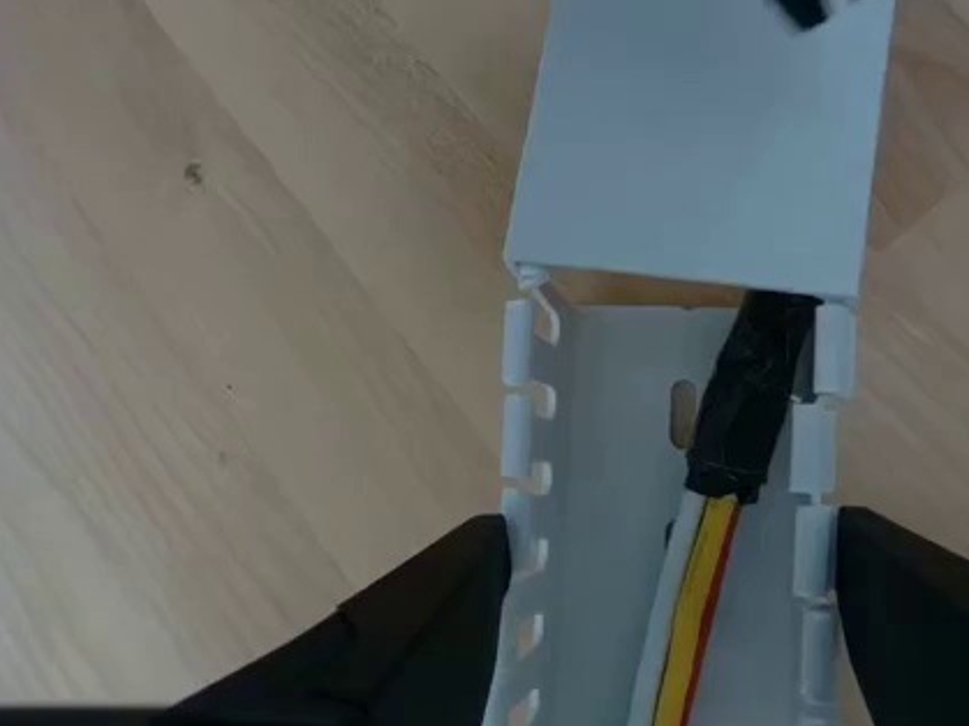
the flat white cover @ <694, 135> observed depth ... 10.2 centimetres.
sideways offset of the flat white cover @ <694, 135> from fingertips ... Right 0.3 centimetres.
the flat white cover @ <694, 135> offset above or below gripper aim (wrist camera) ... Up 5.7 centimetres.
